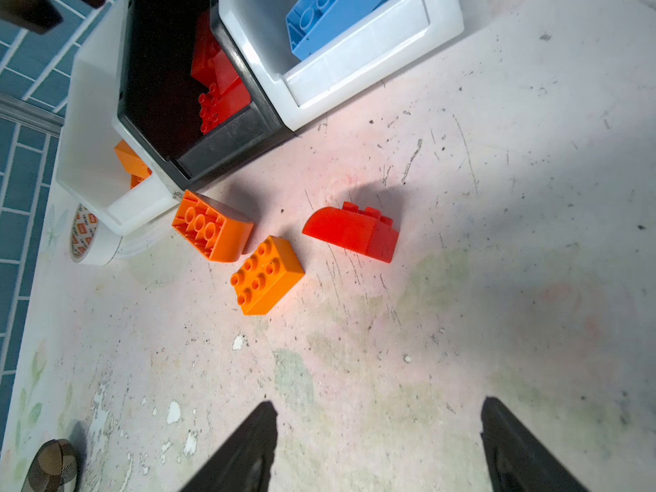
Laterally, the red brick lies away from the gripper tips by 0.4 inches to the left.
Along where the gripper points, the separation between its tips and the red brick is 3.2 inches.
